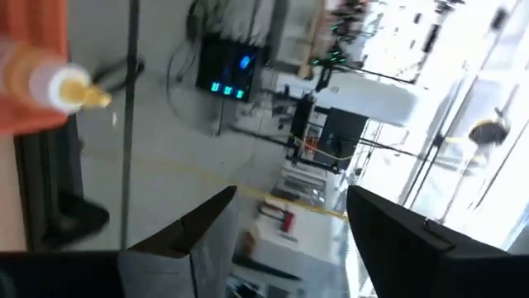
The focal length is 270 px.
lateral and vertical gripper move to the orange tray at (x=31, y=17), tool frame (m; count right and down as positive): [-0.171, -0.077]
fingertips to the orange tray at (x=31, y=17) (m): 0.216
